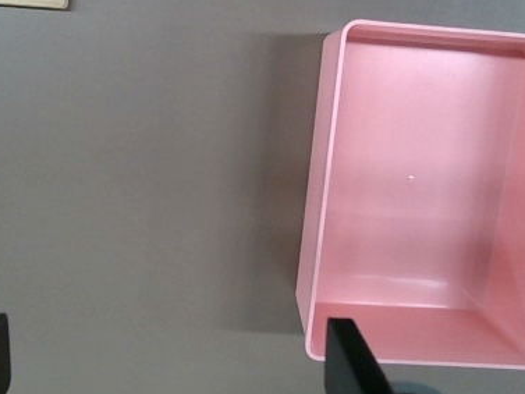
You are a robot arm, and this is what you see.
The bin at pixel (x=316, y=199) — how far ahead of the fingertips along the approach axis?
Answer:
Around 36.4 cm to go.
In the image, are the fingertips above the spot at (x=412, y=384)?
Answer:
Yes.
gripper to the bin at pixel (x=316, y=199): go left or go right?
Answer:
The bin at pixel (x=316, y=199)? right.
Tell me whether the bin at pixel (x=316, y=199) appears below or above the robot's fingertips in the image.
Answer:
The bin at pixel (x=316, y=199) appears above the robot's fingertips in the image.
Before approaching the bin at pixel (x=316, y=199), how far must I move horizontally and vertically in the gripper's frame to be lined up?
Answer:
It's 12.1 cm to the right and 5.0 cm down.
